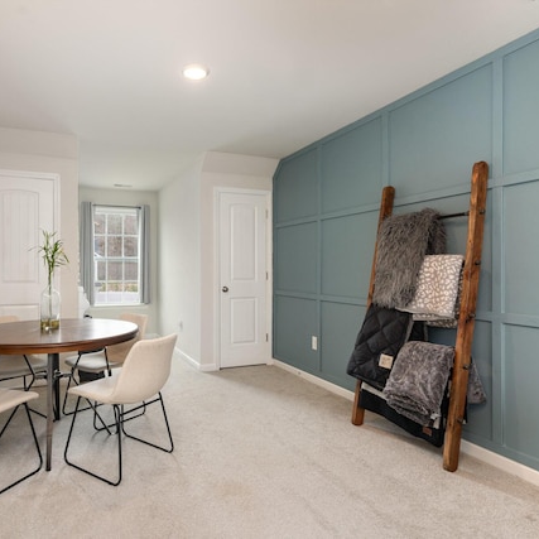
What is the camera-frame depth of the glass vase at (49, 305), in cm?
245.7
